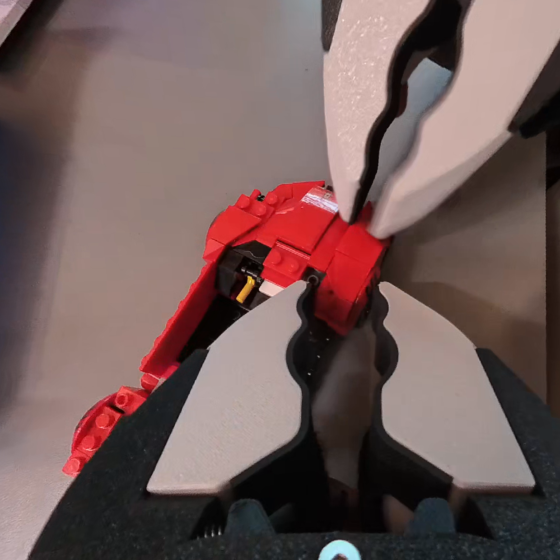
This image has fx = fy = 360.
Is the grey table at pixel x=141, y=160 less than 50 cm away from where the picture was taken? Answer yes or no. yes
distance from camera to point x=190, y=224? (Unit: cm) About 19.3 cm.
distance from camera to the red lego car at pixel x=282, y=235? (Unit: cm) The red lego car at pixel x=282, y=235 sits about 15.0 cm away.
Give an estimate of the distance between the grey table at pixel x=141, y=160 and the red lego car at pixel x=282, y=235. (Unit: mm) Somewhere around 106 mm.
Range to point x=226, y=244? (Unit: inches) The depth is 6.0 in.
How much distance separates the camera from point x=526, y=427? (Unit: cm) 6.3 cm or so.
